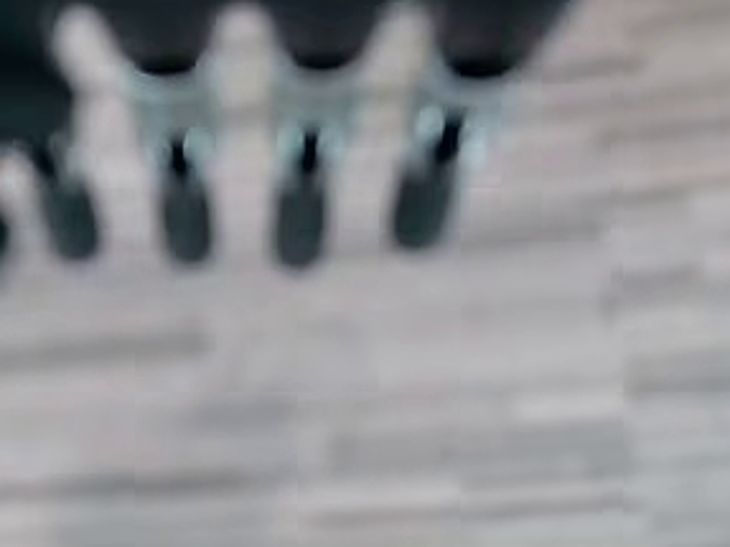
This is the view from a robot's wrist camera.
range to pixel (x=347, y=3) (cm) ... 10
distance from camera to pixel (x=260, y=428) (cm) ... 61
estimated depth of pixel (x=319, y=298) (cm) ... 64
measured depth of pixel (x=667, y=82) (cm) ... 71
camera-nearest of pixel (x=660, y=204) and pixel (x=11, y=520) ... pixel (x=11, y=520)
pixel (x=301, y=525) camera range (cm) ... 58
